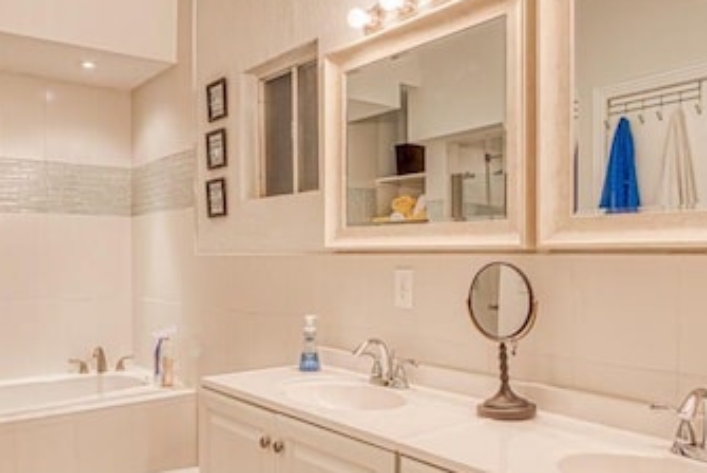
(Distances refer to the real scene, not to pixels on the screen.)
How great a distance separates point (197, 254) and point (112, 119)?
1.20 m

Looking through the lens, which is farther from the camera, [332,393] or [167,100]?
[167,100]

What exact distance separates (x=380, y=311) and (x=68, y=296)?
2.23m

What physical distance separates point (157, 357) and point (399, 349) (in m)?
1.69

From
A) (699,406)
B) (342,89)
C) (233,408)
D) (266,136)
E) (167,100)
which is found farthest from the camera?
(167,100)

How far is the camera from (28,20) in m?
2.85

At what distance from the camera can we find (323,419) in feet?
5.07

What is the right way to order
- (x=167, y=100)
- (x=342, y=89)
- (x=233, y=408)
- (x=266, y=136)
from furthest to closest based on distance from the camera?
1. (x=167, y=100)
2. (x=266, y=136)
3. (x=342, y=89)
4. (x=233, y=408)

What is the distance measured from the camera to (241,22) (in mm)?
2818

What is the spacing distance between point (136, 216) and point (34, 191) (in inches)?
21.3

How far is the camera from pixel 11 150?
345cm

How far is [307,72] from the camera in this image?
256 cm

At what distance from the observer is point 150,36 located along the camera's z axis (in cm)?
321

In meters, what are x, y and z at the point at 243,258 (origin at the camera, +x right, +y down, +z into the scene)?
(-0.47, 0.10, 2.77)

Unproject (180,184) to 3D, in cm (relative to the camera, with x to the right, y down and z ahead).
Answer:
(-87, -26, 330)

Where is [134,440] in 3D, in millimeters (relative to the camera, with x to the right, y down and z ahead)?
(-1012, 941, 2963)

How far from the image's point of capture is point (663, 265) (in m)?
1.40

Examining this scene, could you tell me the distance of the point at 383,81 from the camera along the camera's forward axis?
2087 millimetres

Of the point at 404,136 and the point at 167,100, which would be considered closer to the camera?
the point at 404,136

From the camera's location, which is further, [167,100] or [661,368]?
[167,100]

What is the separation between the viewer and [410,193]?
1.97 metres

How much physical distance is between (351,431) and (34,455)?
1.89 metres

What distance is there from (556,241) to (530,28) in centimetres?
53
